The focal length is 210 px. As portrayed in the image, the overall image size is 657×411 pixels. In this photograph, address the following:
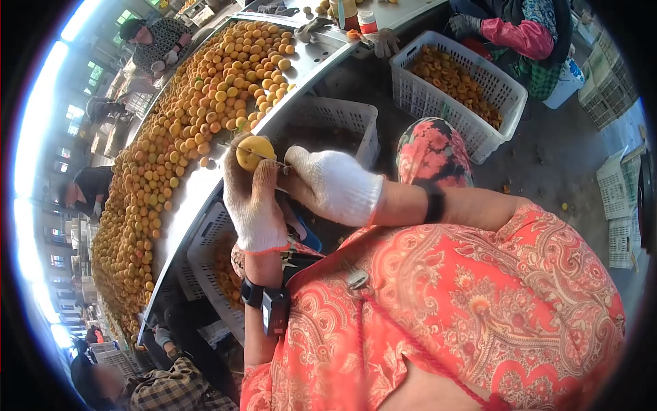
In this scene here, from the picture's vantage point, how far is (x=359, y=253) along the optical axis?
0.251 m

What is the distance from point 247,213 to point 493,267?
0.814 feet

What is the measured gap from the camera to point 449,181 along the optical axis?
34.3 centimetres

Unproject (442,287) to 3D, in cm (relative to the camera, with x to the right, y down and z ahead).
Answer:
(8.7, 6.9, 14.4)

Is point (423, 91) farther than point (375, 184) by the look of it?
Yes

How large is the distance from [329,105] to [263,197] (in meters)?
0.598

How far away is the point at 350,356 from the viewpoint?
0.146 m

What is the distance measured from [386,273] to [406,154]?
0.279 m

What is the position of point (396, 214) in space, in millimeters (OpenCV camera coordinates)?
(66, 14, 221)

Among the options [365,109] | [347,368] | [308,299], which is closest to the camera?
[347,368]

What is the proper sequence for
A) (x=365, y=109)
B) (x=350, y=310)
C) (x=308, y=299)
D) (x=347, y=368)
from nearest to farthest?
(x=347, y=368)
(x=350, y=310)
(x=308, y=299)
(x=365, y=109)

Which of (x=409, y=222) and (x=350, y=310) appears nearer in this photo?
(x=350, y=310)

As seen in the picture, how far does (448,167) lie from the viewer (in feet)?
1.124

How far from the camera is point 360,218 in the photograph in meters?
0.224

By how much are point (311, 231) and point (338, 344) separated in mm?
722

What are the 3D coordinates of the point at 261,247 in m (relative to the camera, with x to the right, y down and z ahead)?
(-0.086, 0.052, 0.230)

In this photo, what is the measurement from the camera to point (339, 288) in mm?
219

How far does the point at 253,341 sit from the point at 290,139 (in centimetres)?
90.0

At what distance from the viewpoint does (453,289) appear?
13.9 centimetres

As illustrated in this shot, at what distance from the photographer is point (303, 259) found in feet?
1.518

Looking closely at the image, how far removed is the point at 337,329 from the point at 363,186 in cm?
14.9

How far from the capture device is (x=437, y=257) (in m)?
0.172
